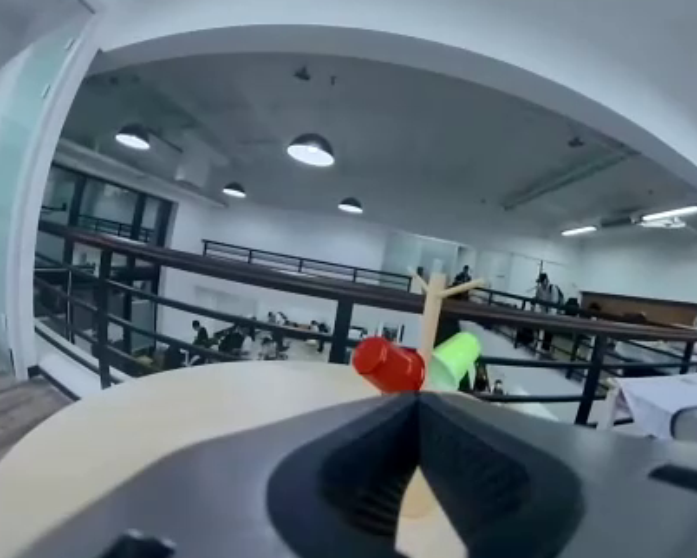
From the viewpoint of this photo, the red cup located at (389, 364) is 29.1 cm away.
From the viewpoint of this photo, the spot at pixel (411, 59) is 94.4 cm away.
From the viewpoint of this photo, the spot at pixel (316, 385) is 64.5 cm away.
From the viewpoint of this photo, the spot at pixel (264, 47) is 105.2 cm away.
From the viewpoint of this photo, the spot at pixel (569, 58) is 71.2 cm away.
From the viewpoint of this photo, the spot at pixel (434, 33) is 80.4 cm away.
